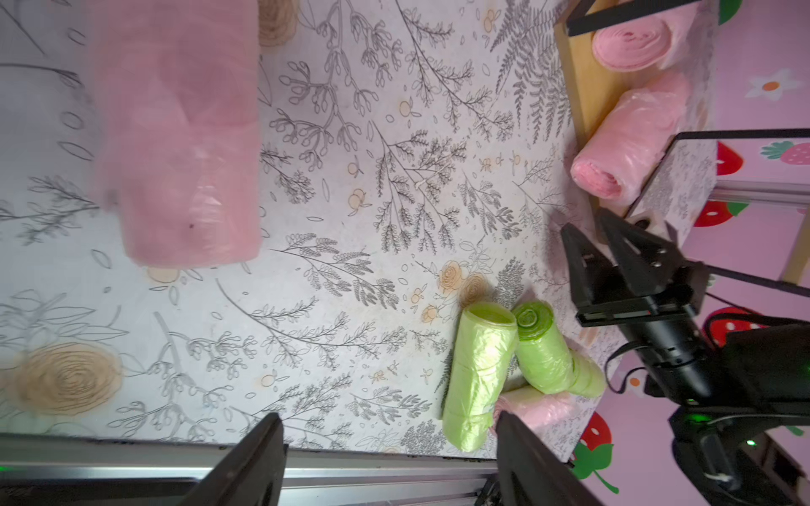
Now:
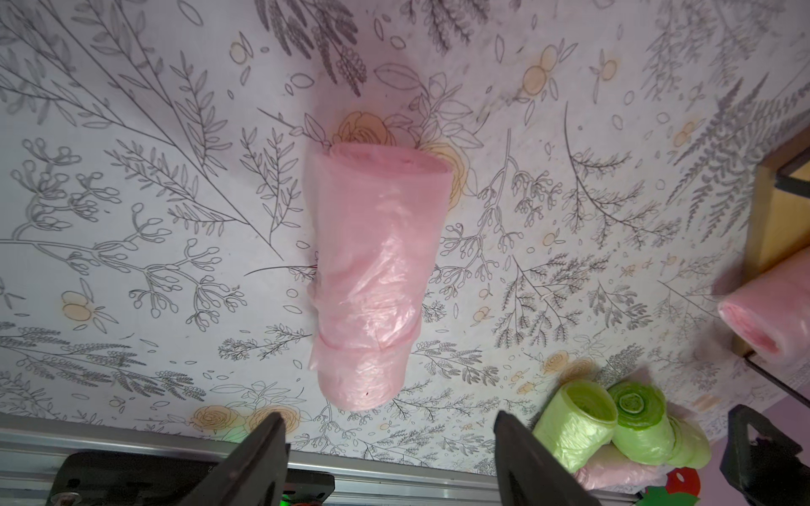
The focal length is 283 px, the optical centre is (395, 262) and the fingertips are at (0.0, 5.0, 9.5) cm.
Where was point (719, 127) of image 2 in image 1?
[513, 22]
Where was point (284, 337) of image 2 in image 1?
[67, 203]
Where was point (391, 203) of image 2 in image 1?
out of view
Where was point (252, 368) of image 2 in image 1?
[10, 262]
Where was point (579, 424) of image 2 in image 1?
[484, 335]
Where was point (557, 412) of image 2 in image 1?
[465, 335]
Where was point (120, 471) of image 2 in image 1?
out of view
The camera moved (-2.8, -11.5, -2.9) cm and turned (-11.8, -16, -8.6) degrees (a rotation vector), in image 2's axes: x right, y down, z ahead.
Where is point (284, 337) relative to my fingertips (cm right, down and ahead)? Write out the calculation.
Match in image 1: (67, 203)
Lens distortion: small
Without the rotation = (67, 203) rotated by (11.8, 16, 8.6) degrees = (208, 123)
Shift in y = 123 - 337 = -214 px
Pixels from centre = 123 - 262 = -139 px
Depth = (focal length × move down - pixels from centre × move ahead) / shift = (283 × (-11.5) - (-139) × (-2.9)) / (-214) = (-3254.5 - 403.1) / (-214) = -3657.6 / (-214) = 17.1 cm
Right of the camera ≈ -6.7 cm
Down from the camera ≈ 4.2 cm
Offset = (right, down, depth) - fingertips = (-6.7, 4.2, 17.1) - (0.0, 5.0, 9.5) = (-6.7, -0.8, 7.6) cm
Between the fingers? no
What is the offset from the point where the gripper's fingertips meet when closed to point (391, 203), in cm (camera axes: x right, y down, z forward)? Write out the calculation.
Match in image 1: out of view, so can't triangulate
Depth ≈ 10.4 cm
Right of the camera ≈ -0.1 cm
Down from the camera ≈ -2.0 cm
Offset = (right, down, depth) - fingertips = (-0.1, -2.0, 10.4) - (0.0, 5.0, 9.5) = (-0.1, -7.0, 0.9) cm
Between the fingers? no
